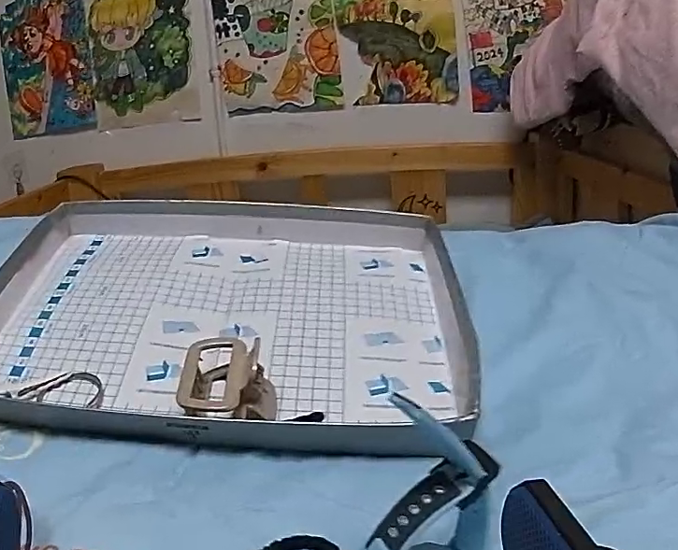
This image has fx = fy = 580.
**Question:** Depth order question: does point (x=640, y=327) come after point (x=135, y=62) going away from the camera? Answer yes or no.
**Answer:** No.

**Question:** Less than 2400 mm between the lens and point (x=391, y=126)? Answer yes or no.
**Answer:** Yes.

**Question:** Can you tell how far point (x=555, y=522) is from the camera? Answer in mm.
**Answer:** Approximately 87 mm.

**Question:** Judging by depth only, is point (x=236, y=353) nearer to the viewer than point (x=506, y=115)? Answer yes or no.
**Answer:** Yes.

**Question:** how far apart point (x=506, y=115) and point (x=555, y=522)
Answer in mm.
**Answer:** Approximately 1268 mm.

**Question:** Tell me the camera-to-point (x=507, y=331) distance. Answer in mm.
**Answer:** Approximately 416 mm.

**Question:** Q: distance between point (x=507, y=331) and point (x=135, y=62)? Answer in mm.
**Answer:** Approximately 1134 mm.

